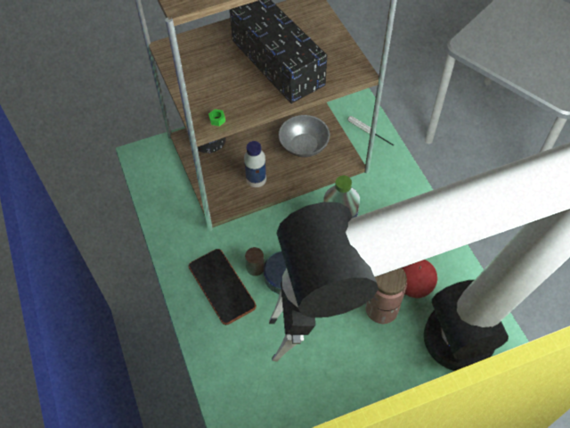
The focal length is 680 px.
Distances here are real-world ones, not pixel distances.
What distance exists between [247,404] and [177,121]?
60.55 inches

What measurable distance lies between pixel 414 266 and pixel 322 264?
1.787ft

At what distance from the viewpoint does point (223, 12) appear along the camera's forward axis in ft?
9.37

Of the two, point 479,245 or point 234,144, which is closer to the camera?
point 234,144

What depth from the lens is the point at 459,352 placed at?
3.792 ft

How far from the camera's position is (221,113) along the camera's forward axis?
1176 millimetres

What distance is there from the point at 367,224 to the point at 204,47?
63.9cm

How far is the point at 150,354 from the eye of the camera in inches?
80.44

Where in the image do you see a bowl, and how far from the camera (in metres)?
(304,135), 1.508 metres

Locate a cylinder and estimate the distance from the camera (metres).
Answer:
[255, 261], 1.298 metres

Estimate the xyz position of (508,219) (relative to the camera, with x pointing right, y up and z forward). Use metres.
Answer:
(0.262, -0.007, 0.800)

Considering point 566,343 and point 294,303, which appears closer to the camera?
point 566,343

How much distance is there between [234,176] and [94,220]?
101.4 centimetres

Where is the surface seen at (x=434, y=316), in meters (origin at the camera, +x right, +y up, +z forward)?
(0.274, -0.189, 1.254)

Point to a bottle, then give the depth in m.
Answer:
[255,165], 1.373 m

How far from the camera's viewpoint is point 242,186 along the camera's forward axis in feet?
4.73

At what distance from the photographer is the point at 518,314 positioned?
6.914 ft

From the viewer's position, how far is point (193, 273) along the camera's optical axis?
4.383 feet

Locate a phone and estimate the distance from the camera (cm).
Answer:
[222,286], 132.0 cm

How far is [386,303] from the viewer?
1.20 m

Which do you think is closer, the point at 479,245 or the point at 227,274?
the point at 227,274
